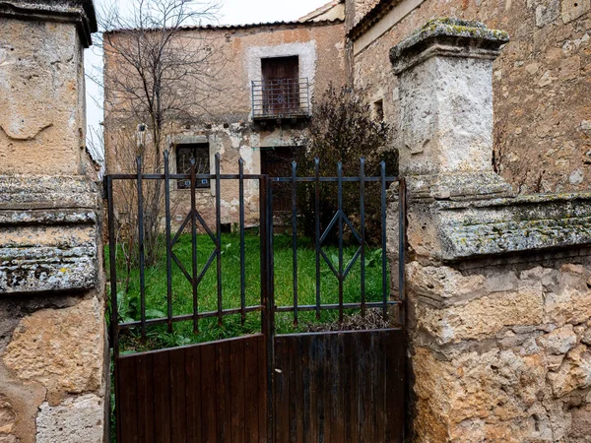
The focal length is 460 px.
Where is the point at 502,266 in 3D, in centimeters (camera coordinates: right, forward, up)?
(112, 246, -24)

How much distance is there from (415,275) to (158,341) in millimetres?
2042

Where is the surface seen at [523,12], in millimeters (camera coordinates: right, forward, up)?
(3001, 6004, 2754)

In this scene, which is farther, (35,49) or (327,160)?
(327,160)

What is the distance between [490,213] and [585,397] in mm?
1307

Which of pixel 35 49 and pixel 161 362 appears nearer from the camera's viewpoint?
pixel 35 49

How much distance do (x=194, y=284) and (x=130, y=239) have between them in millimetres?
3668

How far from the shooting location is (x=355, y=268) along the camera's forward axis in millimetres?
5301

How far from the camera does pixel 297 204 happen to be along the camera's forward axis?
7773mm

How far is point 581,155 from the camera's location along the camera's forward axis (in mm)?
5215

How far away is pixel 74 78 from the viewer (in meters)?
1.93

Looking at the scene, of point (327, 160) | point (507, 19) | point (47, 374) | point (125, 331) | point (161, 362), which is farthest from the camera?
point (327, 160)

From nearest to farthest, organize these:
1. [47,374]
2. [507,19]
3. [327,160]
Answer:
[47,374]
[507,19]
[327,160]

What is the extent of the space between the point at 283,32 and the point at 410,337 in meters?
11.9

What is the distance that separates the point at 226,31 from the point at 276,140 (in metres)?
3.35

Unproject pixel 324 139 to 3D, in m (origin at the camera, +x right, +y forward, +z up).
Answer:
(0.50, 7.91, 1.43)

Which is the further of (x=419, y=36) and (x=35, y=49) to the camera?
(x=419, y=36)

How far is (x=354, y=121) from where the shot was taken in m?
8.18

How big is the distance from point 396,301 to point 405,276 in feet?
0.52

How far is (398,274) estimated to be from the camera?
270 centimetres

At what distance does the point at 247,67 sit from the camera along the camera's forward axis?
13.0 m

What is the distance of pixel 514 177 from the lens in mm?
6277

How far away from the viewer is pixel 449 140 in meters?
2.43
